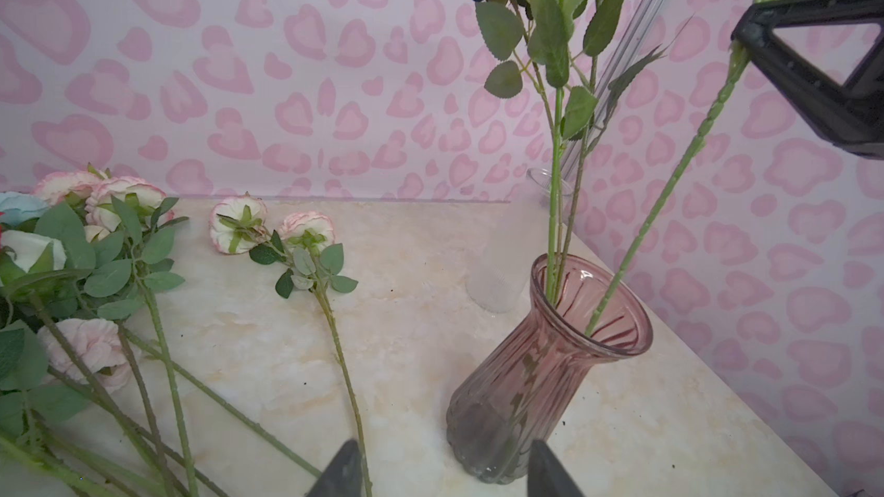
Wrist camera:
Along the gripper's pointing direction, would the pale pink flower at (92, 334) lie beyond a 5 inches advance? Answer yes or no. yes
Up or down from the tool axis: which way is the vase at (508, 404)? down
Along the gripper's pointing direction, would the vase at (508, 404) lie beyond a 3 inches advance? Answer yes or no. yes
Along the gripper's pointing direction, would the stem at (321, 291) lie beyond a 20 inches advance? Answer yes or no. no
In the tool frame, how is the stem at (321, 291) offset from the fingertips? left by 5.8 inches, then down by 5.7 inches, then forward by 12.6 inches
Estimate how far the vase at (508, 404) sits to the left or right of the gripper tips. right by 2.4 inches
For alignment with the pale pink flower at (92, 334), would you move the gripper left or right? left
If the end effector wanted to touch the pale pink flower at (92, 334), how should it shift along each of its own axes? left by 11.6 inches, then down by 3.9 inches, then forward by 7.2 inches
